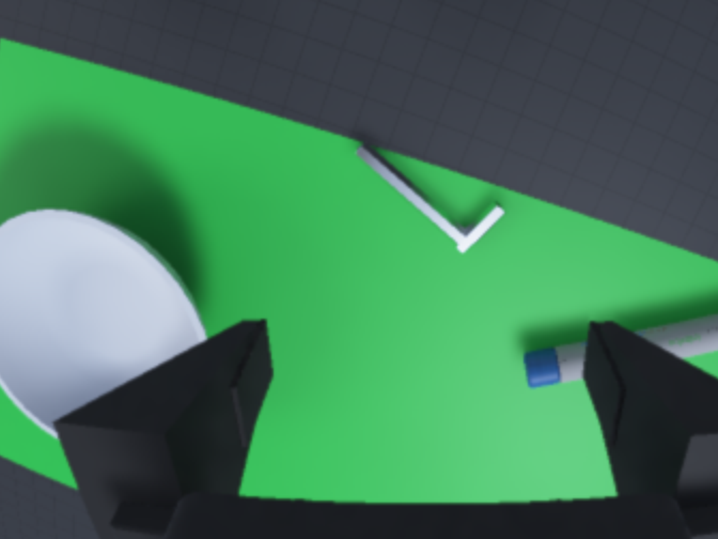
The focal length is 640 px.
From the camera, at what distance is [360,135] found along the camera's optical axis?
0.688ft

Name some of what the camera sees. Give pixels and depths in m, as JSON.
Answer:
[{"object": "hex key", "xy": [426, 204], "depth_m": 0.211}, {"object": "bowl", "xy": [75, 311], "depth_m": 0.248}, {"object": "marker", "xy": [674, 339], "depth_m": 0.213}]

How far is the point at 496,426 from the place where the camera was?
0.252 meters

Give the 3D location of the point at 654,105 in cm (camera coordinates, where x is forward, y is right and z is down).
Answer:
(19.2, 9.9, -5.5)

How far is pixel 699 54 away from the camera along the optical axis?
183 millimetres

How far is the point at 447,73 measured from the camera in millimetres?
198

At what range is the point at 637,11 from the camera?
0.180 meters

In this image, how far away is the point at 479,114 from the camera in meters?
0.202

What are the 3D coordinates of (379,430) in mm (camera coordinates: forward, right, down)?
(259, 8, 67)

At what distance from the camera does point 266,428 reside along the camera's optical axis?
0.871 ft

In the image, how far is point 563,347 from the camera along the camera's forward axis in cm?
22.6
